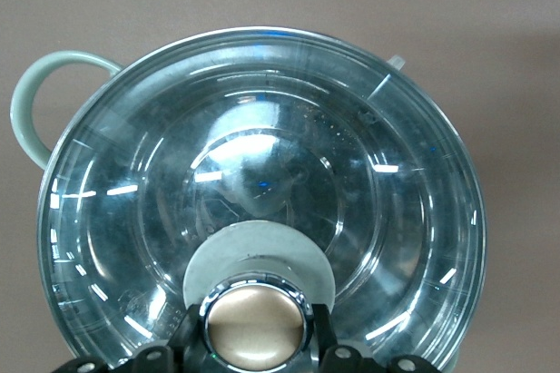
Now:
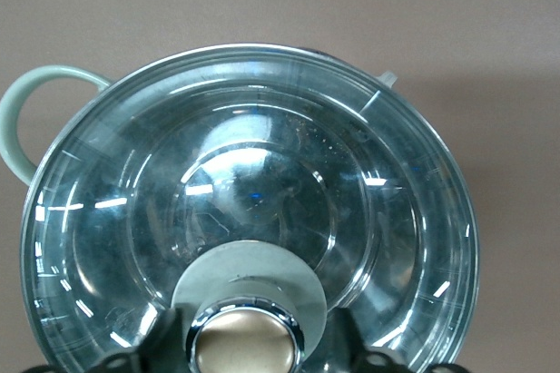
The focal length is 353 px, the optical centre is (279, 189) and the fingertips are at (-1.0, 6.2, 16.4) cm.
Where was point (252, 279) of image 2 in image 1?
[262, 257]
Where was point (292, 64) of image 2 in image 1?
[300, 48]
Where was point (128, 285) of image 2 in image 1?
[139, 269]
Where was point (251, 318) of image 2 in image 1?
[262, 294]
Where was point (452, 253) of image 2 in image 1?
[459, 238]
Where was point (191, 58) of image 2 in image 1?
[199, 42]
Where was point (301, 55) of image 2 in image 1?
[310, 38]
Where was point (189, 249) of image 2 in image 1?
[198, 235]
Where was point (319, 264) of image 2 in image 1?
[327, 248]
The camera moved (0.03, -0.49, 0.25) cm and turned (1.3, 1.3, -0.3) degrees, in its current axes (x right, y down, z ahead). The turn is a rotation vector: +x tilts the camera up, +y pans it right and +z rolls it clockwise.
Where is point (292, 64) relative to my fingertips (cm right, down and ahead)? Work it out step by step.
Same point in image 1: (300, 48)
Lens distortion: small
Without the rotation = (300, 48) rotated by (-1.3, -1.3, 0.3) degrees = (293, 57)
Parallax in y = 57 - 64 = -7 px, too small to triangulate
Depth by eye ~ 17.1 cm
Right of the camera = (x - centre x) * depth / focal length = (292 - 279) * 17.1 / 353 = 0.6 cm
Down from the camera = (y - centre y) * depth / focal length = (64 - 189) * 17.1 / 353 = -6.1 cm
From the fingertips = (right, down, depth) - fingertips = (0.6, -6.1, 17.1) - (-1.0, 6.2, 16.4) = (1.6, -12.3, 0.7) cm
Between the fingers? no
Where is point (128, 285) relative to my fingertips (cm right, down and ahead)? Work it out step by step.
Same point in image 1: (139, 269)
Lens distortion: small, but there's too little parallax to triangulate reliably
Depth by eye ~ 21.5 cm
Right of the camera = (x - centre x) * depth / focal length = (128 - 279) * 21.5 / 353 = -9.2 cm
Down from the camera = (y - centre y) * depth / focal length = (285 - 189) * 21.5 / 353 = 5.8 cm
From the fingertips = (right, down, depth) - fingertips = (-9.2, 5.8, 21.5) - (-1.0, 6.2, 16.4) = (-8.2, -0.4, 5.1) cm
Between the fingers? no
